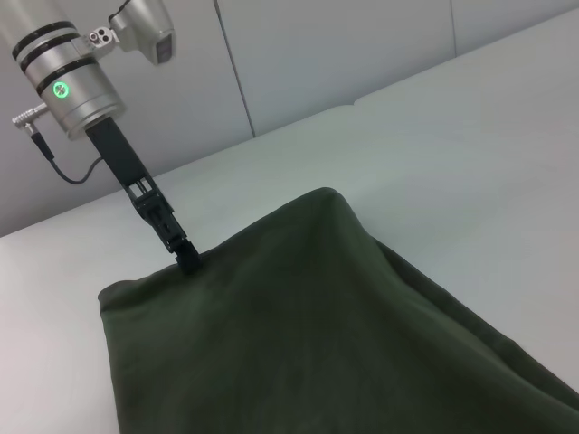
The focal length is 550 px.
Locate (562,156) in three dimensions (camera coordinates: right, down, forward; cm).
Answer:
(26.9, -6.3, 55.8)

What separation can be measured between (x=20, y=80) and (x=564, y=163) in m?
0.673

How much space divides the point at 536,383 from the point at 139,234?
47.5cm

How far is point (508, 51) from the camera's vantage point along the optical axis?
2.994ft

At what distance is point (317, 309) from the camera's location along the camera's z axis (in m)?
0.434

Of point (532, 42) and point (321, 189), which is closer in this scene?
point (321, 189)

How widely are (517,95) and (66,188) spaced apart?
644mm

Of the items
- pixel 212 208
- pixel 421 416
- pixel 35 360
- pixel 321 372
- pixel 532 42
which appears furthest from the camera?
pixel 532 42

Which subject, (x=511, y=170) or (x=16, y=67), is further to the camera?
(x=16, y=67)

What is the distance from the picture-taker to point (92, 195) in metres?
0.821

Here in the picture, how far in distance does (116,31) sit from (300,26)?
448 millimetres

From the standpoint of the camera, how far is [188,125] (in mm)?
837

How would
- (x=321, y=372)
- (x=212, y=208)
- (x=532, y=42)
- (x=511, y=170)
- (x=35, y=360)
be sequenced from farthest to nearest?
1. (x=532, y=42)
2. (x=212, y=208)
3. (x=511, y=170)
4. (x=35, y=360)
5. (x=321, y=372)

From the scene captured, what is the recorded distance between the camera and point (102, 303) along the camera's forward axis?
532 mm

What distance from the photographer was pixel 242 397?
0.371 metres

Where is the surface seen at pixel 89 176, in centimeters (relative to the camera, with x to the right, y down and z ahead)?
(-30.3, -6.3, 81.4)

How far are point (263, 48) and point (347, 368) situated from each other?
1.956 feet

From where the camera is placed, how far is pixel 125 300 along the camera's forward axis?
0.523 metres

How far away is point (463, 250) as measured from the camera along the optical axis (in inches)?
18.19

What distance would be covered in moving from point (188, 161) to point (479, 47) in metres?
0.554

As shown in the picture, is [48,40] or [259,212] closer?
[48,40]

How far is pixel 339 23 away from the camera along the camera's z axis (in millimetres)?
870

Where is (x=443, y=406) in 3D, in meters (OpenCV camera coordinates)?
(0.088, 0.111, 0.327)
